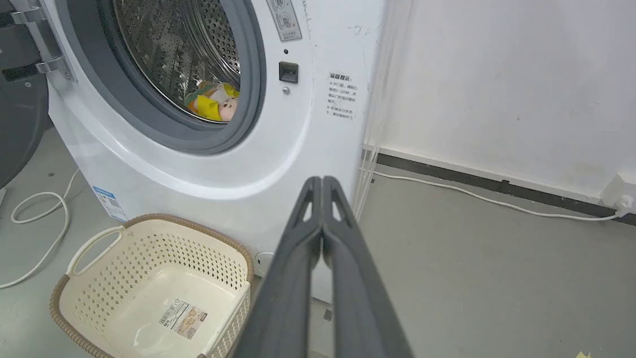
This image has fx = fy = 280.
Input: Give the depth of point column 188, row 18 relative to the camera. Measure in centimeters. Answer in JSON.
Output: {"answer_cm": 55.2}
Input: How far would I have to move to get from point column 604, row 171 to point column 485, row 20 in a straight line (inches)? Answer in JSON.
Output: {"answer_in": 21.3}
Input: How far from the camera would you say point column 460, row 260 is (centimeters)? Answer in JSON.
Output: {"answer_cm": 70.3}
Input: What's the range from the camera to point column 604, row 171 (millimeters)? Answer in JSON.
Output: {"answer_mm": 744}
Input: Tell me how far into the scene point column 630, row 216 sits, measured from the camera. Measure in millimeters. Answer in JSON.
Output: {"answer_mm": 815}
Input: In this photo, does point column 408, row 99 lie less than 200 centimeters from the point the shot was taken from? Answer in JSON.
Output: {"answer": true}
